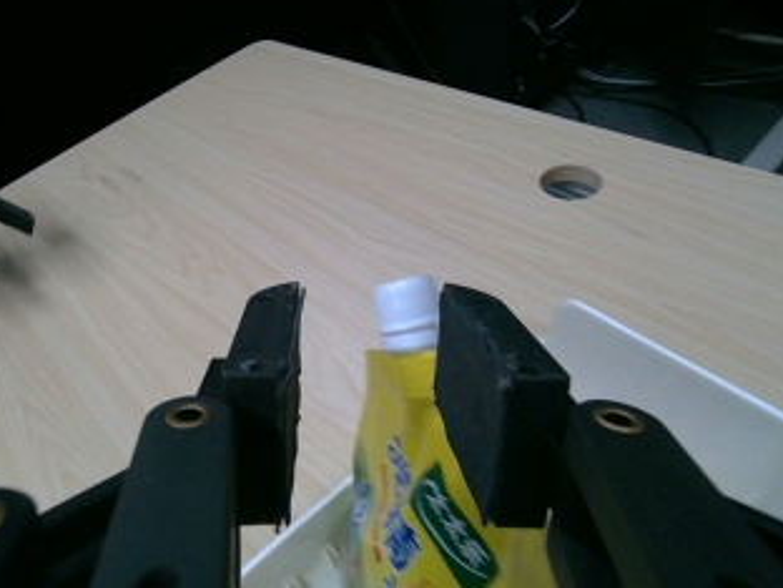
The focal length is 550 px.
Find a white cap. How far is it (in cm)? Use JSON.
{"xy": [405, 307], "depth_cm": 15.6}
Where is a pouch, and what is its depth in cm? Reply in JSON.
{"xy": [412, 486], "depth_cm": 13.5}
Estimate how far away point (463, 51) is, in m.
1.496
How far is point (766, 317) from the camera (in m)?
0.342
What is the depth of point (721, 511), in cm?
5.4
